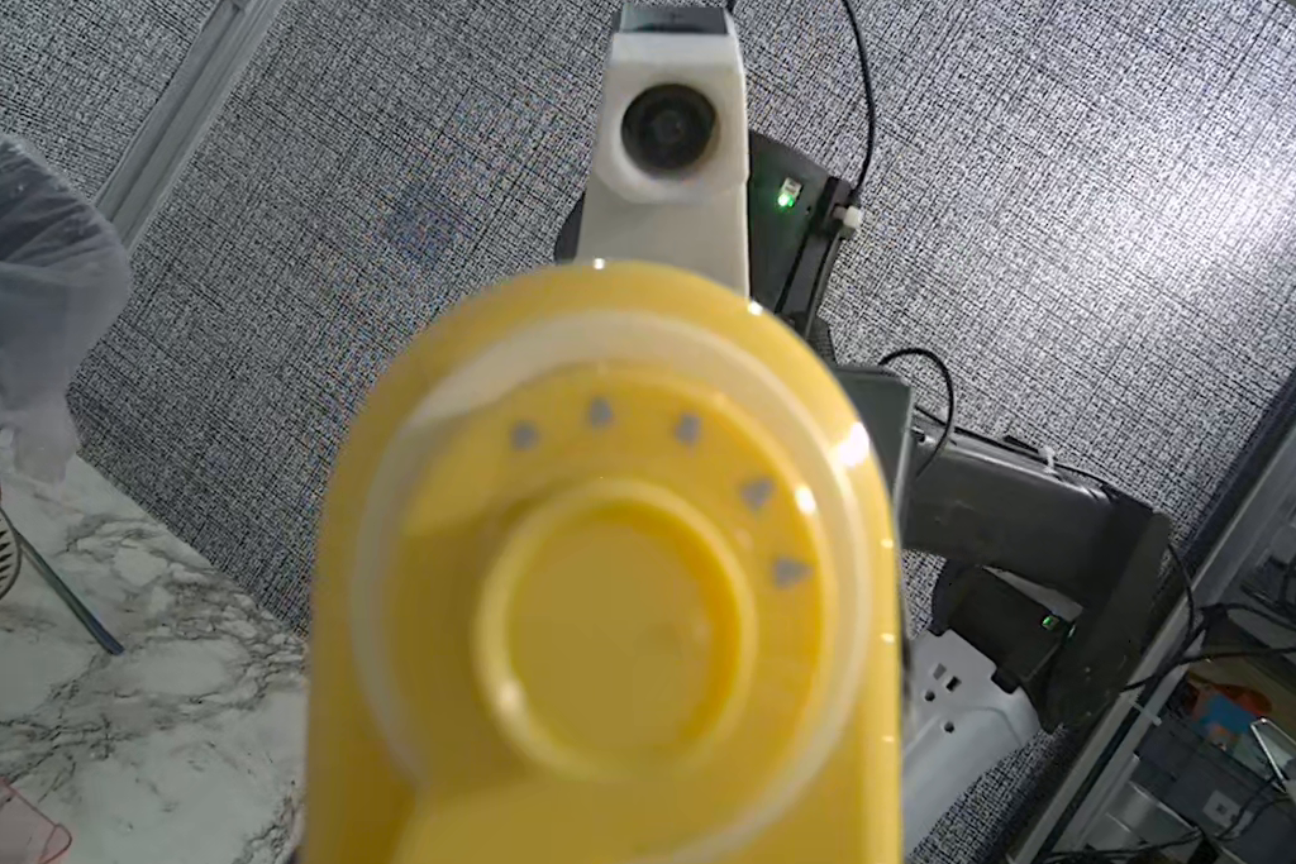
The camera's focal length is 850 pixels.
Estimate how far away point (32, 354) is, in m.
0.248
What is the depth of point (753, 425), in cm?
6.6
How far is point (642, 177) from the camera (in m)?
0.194
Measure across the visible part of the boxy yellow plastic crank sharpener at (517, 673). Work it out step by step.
Actual span ~ 4.8 cm
Endpoints: (310, 673), (897, 673)
Apparent span = 897 - 310 = 587 px
